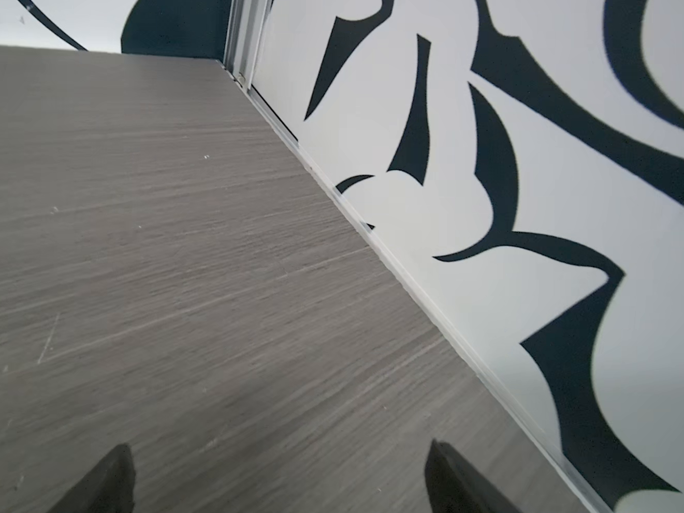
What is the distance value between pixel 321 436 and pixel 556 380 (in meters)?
0.202

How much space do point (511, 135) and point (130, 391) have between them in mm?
297

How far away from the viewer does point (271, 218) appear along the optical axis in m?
0.288

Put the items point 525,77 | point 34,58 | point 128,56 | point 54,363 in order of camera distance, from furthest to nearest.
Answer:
point 128,56 → point 34,58 → point 525,77 → point 54,363

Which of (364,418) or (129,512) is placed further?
(364,418)

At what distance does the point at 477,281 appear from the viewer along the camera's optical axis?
32.3cm

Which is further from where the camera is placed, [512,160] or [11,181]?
[512,160]

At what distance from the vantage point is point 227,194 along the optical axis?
0.285 m

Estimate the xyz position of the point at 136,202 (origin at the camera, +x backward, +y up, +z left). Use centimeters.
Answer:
(-23.9, 3.8, 15.4)

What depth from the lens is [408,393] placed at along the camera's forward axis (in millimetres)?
232

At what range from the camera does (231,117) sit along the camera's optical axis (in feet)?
1.197

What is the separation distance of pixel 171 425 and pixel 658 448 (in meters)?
0.304

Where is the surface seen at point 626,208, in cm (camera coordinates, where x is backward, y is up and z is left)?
(-24.7, 2.7, -17.1)

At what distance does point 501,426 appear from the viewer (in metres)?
0.246

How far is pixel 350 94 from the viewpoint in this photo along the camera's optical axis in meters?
0.381

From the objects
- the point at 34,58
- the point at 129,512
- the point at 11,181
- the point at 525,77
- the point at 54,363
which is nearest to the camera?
the point at 129,512

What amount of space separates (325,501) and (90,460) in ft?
0.364

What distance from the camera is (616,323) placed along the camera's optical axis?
0.262 m

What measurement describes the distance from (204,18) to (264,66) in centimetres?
9.4

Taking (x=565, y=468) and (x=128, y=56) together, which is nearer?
(x=565, y=468)

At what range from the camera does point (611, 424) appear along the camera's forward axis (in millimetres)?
276

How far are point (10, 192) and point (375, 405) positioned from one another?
271mm

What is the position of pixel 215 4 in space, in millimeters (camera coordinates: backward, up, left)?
(-439, 309, 169)
